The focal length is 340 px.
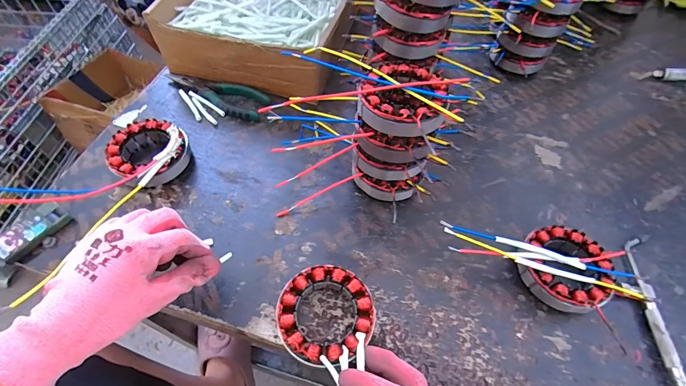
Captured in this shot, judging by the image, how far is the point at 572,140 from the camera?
0.490 m

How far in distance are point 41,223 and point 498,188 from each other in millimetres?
516

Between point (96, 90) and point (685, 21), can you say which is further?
point (96, 90)

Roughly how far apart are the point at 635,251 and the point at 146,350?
953 mm

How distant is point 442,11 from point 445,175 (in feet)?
0.616

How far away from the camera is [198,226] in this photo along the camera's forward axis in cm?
37.3

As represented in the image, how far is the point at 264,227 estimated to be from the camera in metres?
0.379

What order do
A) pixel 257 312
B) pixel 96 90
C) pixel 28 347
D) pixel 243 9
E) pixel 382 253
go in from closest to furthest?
1. pixel 28 347
2. pixel 257 312
3. pixel 382 253
4. pixel 243 9
5. pixel 96 90

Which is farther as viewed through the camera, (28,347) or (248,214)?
(248,214)

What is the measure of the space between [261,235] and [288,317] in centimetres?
10.6

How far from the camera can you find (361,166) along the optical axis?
381mm

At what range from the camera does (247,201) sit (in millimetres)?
397

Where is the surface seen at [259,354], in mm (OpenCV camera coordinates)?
(-163, 316, 669)

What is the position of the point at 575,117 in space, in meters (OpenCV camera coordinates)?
(0.353, -0.115, 0.520)

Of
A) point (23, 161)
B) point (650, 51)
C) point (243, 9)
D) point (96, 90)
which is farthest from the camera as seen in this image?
point (96, 90)

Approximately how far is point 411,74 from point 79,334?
34.7 centimetres

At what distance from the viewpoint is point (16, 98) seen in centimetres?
80.0

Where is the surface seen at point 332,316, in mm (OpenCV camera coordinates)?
(-10, 120, 332)

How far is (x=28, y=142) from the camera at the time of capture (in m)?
0.840

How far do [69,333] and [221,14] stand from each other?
416mm

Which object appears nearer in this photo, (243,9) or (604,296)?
(604,296)

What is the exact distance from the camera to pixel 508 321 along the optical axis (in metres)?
0.339

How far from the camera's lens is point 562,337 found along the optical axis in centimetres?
33.2
